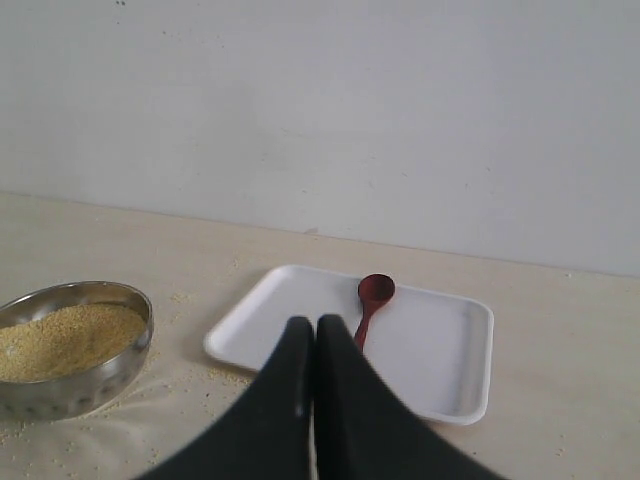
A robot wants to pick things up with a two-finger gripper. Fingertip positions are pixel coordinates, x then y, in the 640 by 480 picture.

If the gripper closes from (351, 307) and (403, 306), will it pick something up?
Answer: Yes

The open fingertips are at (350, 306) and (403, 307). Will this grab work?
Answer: Yes

